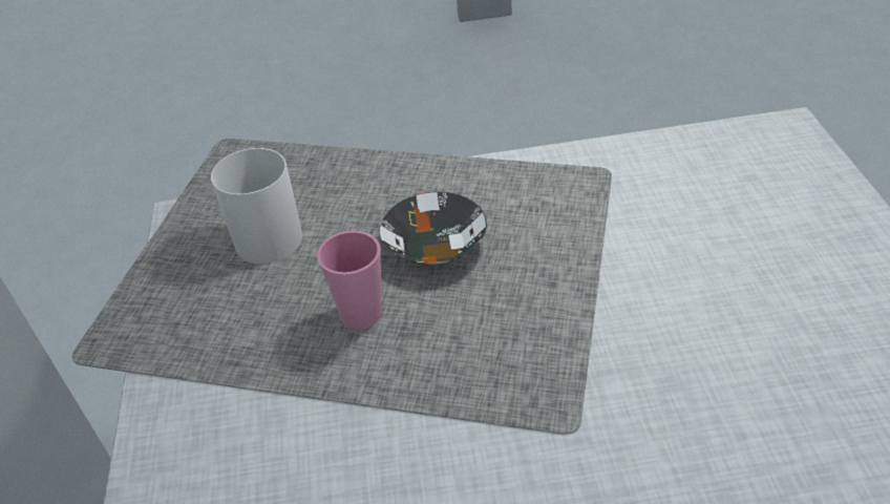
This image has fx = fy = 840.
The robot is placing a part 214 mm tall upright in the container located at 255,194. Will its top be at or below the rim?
no
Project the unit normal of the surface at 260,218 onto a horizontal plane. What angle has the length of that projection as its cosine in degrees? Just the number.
1
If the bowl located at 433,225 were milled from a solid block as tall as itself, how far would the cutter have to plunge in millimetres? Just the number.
29
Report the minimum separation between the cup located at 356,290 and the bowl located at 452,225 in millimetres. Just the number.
44
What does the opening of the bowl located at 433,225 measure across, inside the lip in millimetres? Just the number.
124
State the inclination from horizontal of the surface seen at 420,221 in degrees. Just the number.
44
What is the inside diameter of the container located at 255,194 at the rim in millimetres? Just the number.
85
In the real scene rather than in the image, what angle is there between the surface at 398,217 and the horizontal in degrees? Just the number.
47
